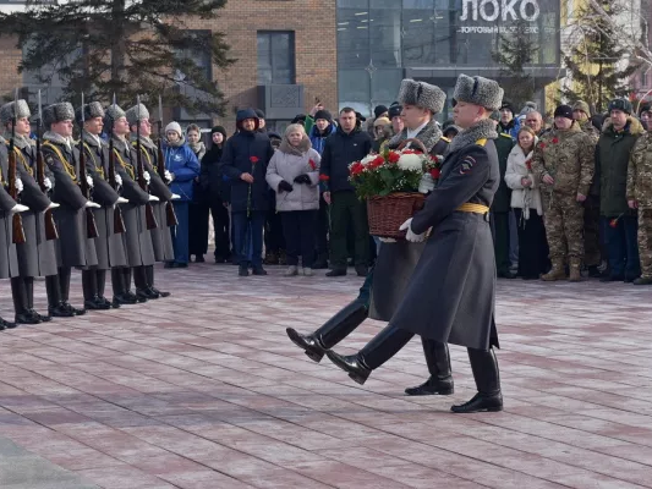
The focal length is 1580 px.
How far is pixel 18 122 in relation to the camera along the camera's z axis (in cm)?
1329

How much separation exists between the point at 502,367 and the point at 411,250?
161 centimetres

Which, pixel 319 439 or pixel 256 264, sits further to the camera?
pixel 256 264

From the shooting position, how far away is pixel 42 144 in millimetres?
13864

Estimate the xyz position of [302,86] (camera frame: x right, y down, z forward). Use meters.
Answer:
(-0.74, -5.08, 50.52)

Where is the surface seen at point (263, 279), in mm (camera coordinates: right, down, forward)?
(-705, 394, 17827)

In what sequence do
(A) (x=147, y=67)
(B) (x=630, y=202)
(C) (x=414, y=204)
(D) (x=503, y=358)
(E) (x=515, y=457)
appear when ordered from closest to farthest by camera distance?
(E) (x=515, y=457) < (C) (x=414, y=204) < (D) (x=503, y=358) < (B) (x=630, y=202) < (A) (x=147, y=67)

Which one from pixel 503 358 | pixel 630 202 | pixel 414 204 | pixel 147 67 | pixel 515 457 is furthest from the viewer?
pixel 147 67

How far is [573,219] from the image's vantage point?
16.8m

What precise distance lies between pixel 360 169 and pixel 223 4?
2948 cm

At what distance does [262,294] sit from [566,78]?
2958cm

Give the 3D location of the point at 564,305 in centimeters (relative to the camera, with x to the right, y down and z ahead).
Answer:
(217, 55, 1433)

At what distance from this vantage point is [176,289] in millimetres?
16779

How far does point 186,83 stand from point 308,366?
96.1 feet

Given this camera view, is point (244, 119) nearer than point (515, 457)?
No

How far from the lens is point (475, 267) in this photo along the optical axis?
8.34 metres

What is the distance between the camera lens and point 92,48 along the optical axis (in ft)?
122

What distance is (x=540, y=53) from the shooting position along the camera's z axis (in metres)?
51.4

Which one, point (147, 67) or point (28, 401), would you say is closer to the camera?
point (28, 401)

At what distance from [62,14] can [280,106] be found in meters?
14.3

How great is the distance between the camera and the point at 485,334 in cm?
830

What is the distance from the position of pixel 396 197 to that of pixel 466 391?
4.50 feet

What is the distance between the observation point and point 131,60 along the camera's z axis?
36.8 m
